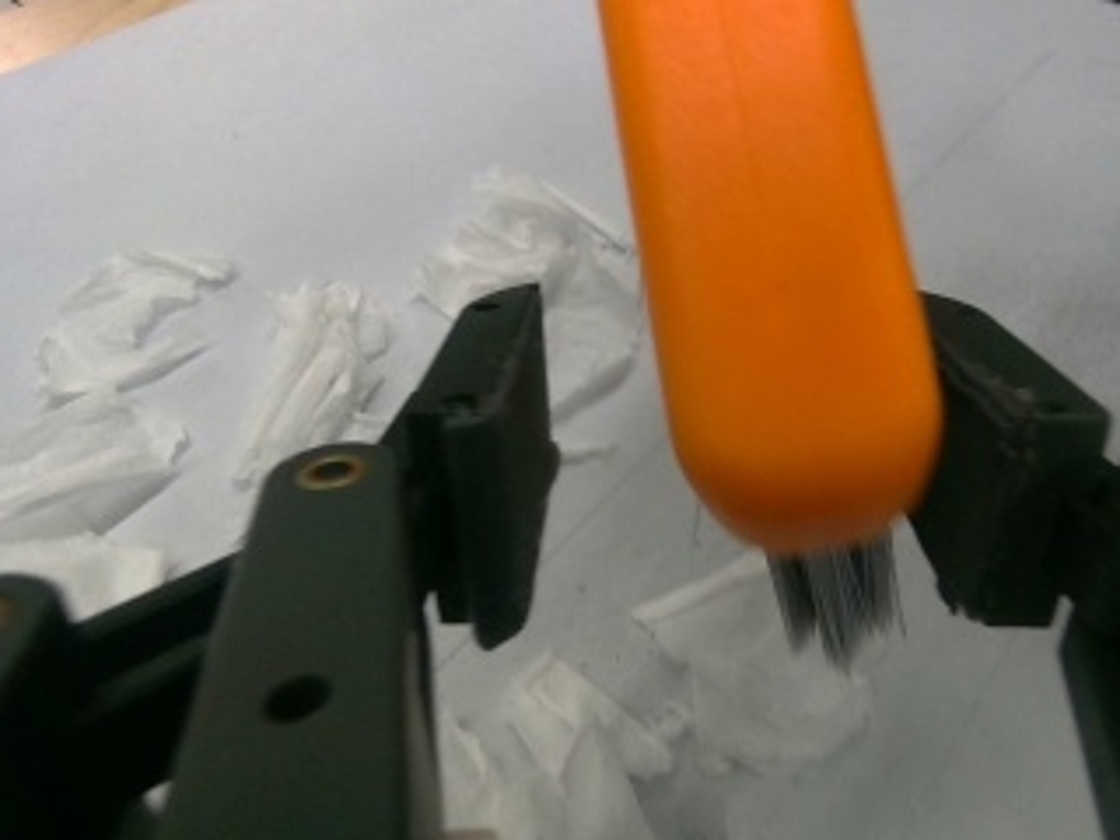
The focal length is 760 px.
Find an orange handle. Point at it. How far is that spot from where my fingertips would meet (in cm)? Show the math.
Where the fingertips would meet: at (702, 387), depth ≈ 10.8 cm
Orange handle: at (785, 299), depth ≈ 9.0 cm
Forward = object depth - fingertip depth = 9.0 - 10.8 = -1.8 cm
Right of the fingertips ≈ 0.9 cm
Down from the fingertips ≈ -1.0 cm
Straight-line distance = √(forward² + right² + down²) = √((-1.8)² + 0.9² + (-1.0)²) = 2.2 cm
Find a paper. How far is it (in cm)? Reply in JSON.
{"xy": [316, 393], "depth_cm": 19.8}
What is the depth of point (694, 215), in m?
0.090
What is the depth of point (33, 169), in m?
0.252
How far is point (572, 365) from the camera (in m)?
0.206
